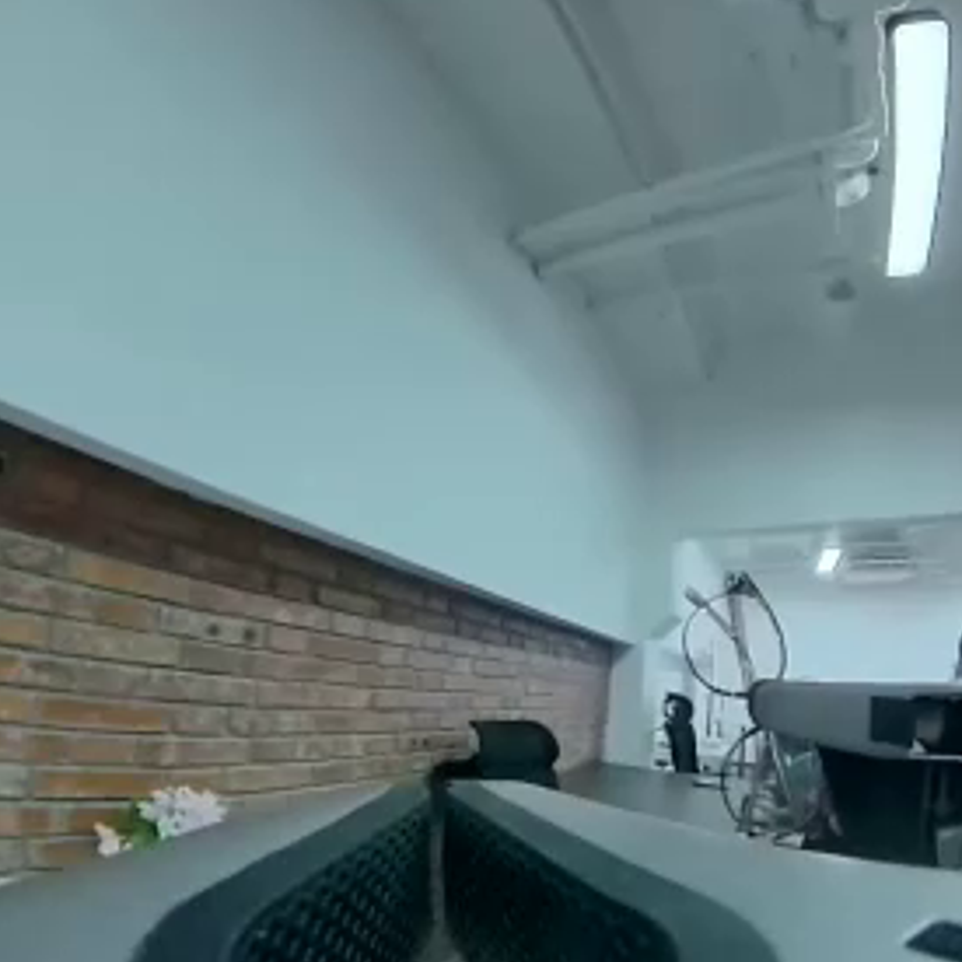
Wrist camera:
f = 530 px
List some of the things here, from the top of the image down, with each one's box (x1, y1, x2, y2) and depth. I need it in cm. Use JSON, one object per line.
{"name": "black office chair", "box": [665, 693, 700, 773], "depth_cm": 263.4}
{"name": "black office chair", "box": [430, 721, 560, 791], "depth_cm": 142.0}
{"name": "white flower", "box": [140, 787, 227, 840], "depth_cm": 68.7}

